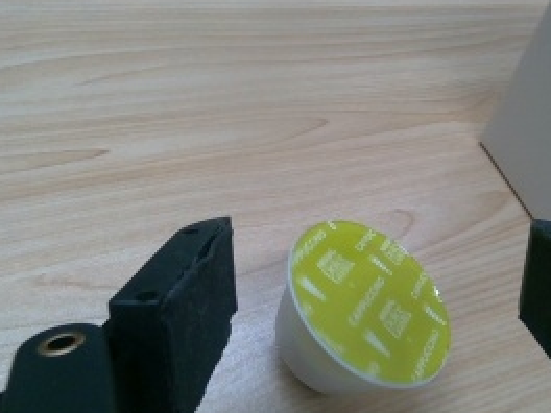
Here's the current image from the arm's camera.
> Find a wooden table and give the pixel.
<151, 107>
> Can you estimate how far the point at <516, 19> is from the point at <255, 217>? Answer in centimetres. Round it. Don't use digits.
Twenty-five centimetres
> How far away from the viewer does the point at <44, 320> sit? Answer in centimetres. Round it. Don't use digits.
Fifteen centimetres
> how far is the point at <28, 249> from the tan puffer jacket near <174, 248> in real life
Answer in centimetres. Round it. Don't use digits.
Can't see any tan puffer jacket
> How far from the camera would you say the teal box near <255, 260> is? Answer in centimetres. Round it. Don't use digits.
Teal box not found
